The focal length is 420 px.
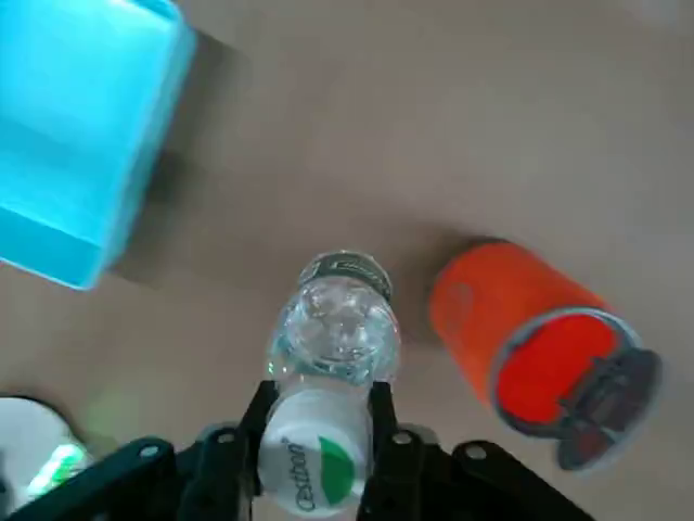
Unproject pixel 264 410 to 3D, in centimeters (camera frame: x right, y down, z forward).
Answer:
(-2.6, 4.4, 12.8)

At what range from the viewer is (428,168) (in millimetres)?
558

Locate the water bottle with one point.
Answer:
[331, 338]

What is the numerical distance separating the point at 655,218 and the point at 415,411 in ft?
1.524

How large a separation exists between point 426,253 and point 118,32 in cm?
46.5

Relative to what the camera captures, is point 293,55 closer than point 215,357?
Yes

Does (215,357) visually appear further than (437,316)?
Yes

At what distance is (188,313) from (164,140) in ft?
0.780

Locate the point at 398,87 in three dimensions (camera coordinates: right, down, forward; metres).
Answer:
(0.061, -0.222, 0.519)

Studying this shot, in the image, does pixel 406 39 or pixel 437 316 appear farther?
pixel 437 316

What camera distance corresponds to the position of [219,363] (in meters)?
0.633

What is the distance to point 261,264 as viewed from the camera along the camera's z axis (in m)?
0.585

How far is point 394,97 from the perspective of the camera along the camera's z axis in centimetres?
52.3

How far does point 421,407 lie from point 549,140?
1.465 ft

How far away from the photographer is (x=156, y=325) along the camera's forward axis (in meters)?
0.604

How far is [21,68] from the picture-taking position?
47.9cm

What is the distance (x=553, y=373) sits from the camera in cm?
47.9

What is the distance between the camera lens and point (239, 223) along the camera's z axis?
56.3 centimetres
